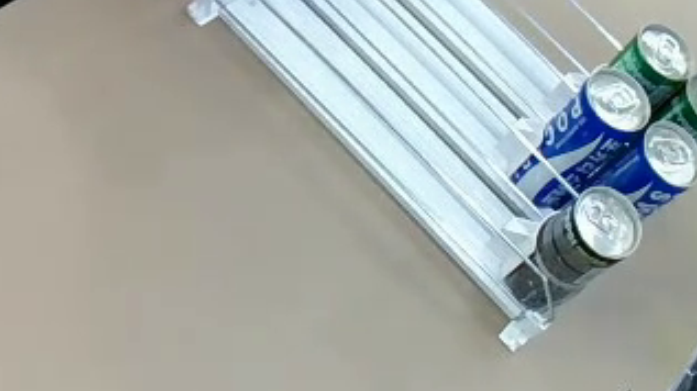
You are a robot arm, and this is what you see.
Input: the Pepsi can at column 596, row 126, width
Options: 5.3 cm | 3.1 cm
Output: 5.3 cm
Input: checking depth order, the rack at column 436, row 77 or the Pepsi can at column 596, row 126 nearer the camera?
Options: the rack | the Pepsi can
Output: the Pepsi can
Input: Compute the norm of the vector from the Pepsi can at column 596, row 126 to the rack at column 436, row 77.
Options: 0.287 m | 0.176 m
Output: 0.176 m
